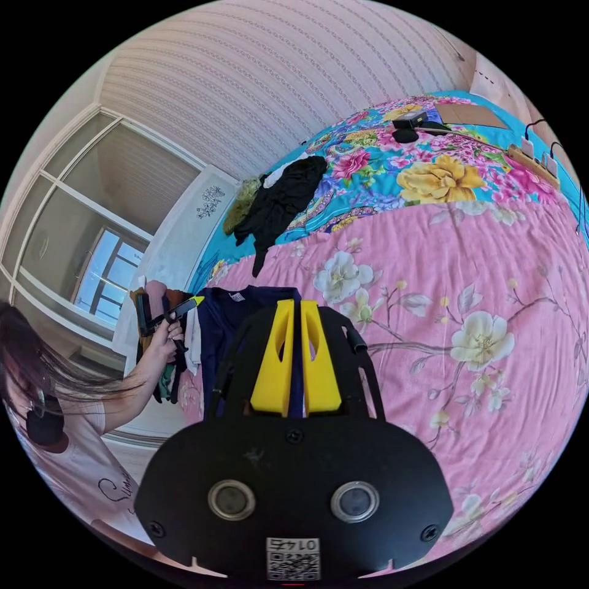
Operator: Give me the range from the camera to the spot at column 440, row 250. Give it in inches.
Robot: 9
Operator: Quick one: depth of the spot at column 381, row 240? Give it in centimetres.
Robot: 31
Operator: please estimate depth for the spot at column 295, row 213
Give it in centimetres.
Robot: 59
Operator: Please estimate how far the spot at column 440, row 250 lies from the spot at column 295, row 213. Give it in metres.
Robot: 0.50
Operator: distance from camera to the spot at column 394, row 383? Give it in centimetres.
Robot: 21
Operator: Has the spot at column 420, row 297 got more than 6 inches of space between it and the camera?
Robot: Yes
